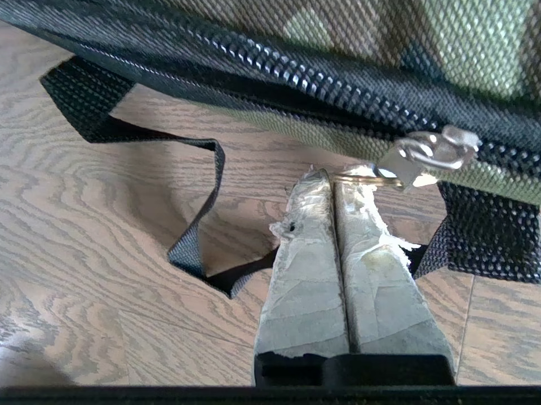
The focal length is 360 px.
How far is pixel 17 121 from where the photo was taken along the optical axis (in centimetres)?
35.4

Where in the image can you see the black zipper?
[331, 95]

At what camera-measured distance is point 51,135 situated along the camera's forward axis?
0.339 metres

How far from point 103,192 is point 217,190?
0.395ft

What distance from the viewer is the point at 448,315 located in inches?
8.75

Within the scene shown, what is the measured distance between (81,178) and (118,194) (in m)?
0.043

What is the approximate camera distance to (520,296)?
0.200 meters

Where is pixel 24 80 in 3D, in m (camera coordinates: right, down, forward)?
(-0.216, -0.107, 0.336)

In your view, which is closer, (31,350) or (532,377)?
(532,377)

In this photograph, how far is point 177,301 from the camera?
324mm

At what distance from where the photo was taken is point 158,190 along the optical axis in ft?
0.986

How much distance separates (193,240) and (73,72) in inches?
7.18

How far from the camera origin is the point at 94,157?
12.70 inches

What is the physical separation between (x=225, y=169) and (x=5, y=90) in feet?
0.783

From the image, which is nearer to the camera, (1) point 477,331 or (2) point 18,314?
(1) point 477,331

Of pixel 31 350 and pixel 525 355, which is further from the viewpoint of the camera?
pixel 31 350

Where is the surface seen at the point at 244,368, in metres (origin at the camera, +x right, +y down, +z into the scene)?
(-0.022, 0.142, 0.311)

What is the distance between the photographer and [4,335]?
0.471 m
